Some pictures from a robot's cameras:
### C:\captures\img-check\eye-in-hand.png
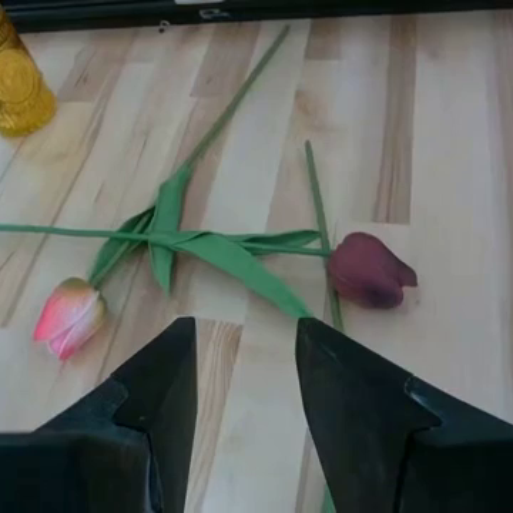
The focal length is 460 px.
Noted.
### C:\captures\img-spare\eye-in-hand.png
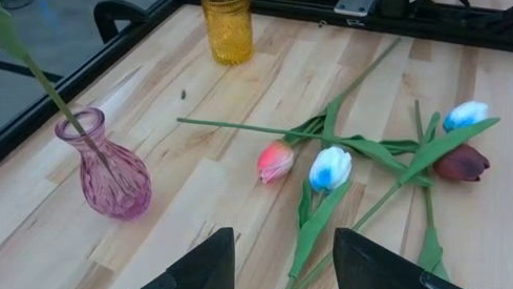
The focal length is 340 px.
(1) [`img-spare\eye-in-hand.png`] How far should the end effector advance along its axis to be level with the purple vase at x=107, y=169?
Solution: Around 17.9 centimetres to go.
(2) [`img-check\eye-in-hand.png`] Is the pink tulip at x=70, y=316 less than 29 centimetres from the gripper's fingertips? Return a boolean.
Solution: true
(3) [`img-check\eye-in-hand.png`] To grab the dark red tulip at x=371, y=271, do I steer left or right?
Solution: Pretty sure it's right.
